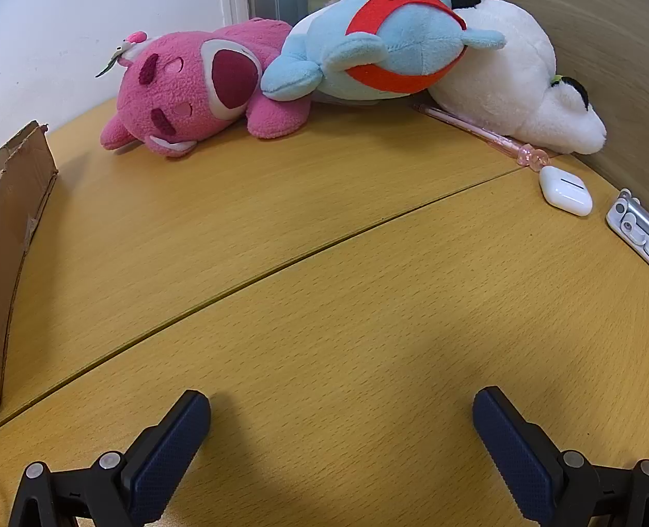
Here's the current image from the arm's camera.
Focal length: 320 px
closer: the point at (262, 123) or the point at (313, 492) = point at (313, 492)
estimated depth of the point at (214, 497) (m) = 0.089
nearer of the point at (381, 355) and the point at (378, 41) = point at (381, 355)
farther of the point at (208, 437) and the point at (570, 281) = point at (570, 281)
